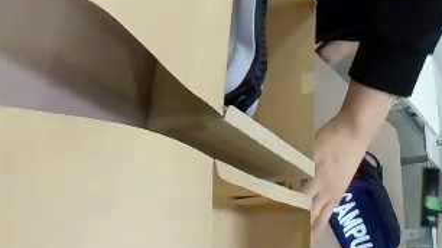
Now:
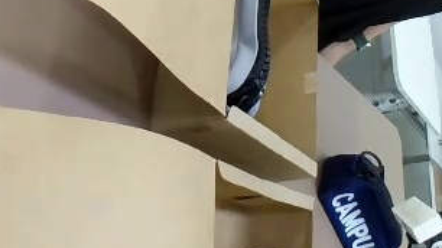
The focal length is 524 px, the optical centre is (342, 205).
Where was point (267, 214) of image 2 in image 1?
[265, 213]
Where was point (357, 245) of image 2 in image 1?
[355, 245]
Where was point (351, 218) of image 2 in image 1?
[349, 218]
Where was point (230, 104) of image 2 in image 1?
[227, 104]
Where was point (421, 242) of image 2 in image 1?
moved
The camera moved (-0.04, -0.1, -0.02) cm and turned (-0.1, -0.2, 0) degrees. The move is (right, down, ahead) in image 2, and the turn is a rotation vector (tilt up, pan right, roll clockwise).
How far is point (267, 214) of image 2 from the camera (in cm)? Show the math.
Match in image 1: (265, 213)
Lens distortion: small
Without the rotation = (265, 213) rotated by (0.1, 0.2, 0) degrees = (267, 212)
Parallax in y = 212 - 214 = -2 px, too small to triangulate
Depth by eye ≈ 59.0 cm
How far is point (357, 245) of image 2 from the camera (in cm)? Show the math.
Match in image 1: (355, 245)
Lens distortion: small
Without the rotation = (355, 245) rotated by (0.1, 0.2, 0) degrees = (357, 244)
Parallax in y = 244 - 245 = -1 px, too small to triangulate
Depth by eye ≈ 87.3 cm
